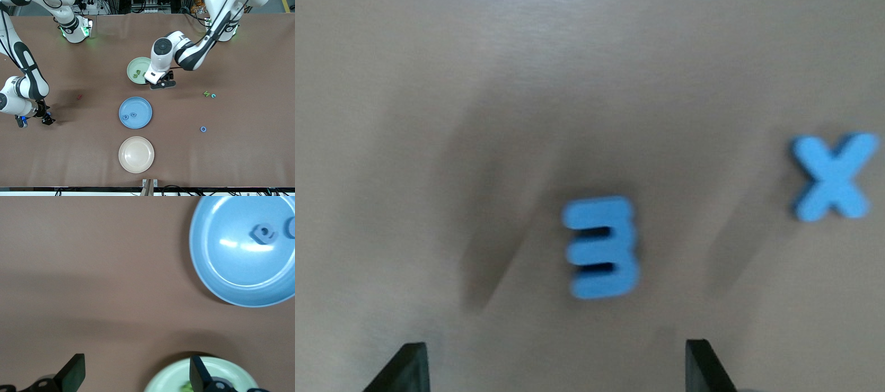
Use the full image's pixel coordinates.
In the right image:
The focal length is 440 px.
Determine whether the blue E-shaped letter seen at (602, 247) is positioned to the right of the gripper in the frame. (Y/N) Y
